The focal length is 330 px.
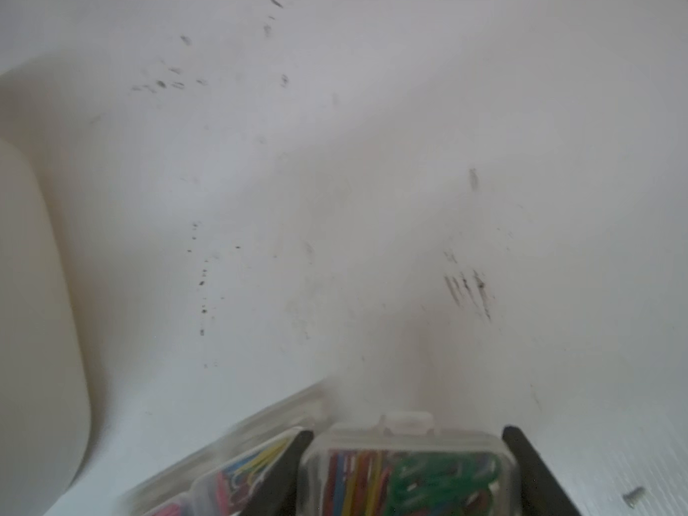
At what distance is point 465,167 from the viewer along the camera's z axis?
0.189m

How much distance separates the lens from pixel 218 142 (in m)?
0.243

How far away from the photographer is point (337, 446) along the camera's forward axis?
6.9 cm

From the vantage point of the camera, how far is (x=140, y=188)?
0.812 ft

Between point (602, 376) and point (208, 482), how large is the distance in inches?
7.64

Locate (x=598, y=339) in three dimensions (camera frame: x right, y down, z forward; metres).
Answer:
(0.124, 0.037, 0.143)

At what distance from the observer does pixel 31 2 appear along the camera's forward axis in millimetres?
349

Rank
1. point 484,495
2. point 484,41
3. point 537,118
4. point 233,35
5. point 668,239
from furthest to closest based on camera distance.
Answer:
point 233,35
point 484,41
point 537,118
point 668,239
point 484,495

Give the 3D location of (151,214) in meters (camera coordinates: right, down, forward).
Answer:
(-0.118, -0.026, 0.238)

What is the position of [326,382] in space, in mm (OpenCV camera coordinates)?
(-7, 60, 174)

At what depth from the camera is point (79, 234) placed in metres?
0.248

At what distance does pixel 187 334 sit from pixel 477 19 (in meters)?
0.263

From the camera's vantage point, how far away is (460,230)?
0.178 metres

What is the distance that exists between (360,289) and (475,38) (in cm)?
17.6

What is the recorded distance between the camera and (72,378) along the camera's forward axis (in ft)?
0.643

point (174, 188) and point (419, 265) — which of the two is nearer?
point (419, 265)

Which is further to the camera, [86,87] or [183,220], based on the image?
[86,87]

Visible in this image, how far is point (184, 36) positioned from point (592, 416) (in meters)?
0.359

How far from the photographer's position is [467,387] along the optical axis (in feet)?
0.505

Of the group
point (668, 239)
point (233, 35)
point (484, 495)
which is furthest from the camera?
point (233, 35)

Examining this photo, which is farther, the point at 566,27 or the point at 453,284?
the point at 566,27

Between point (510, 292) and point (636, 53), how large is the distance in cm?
16.7

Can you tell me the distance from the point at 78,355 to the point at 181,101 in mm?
165
